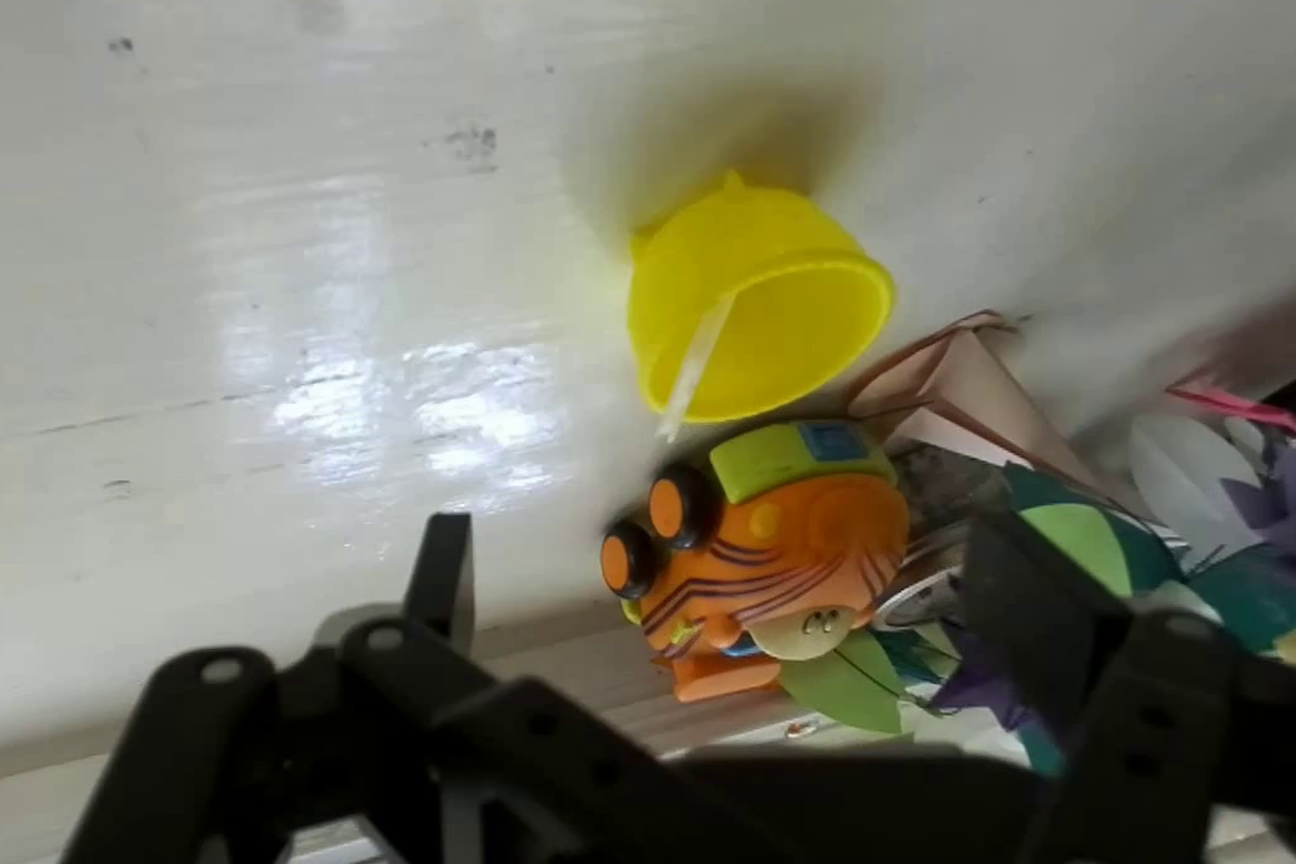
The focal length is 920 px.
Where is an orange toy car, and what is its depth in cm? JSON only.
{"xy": [779, 565], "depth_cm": 29.9}
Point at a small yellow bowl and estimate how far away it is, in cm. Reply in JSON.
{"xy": [747, 243], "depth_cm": 18.2}
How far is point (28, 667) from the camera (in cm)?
33.2
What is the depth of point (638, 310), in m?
0.208
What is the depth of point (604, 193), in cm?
19.3
